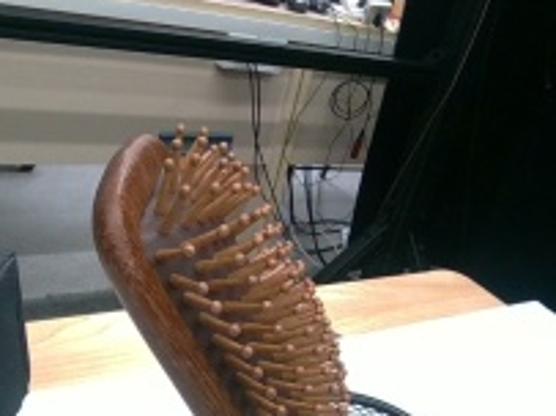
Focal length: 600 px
The distance from the camera to the brush located at x=223, y=329 is 0.15 meters.
The image puts the surface at x=201, y=26 at a depth of 1.39 meters.
When the surface at x=264, y=154 and the surface at x=436, y=108 are compared by camera distance, the farther is the surface at x=264, y=154.
